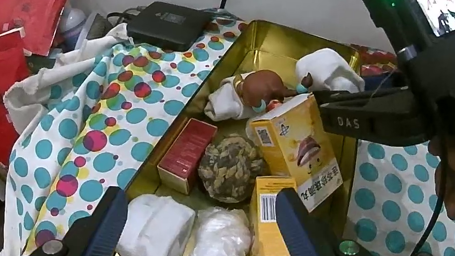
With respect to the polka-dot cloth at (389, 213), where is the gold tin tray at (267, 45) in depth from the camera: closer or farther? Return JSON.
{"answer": "farther"}
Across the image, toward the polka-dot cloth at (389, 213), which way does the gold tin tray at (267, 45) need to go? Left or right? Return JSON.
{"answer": "right"}
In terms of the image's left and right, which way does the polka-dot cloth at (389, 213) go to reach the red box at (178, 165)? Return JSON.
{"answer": "left"}
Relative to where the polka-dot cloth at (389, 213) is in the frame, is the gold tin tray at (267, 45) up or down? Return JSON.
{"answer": "up"}
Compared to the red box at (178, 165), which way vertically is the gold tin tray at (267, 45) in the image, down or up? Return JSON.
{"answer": "up"}
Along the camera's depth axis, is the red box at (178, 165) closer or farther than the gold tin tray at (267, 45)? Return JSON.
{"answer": "closer"}
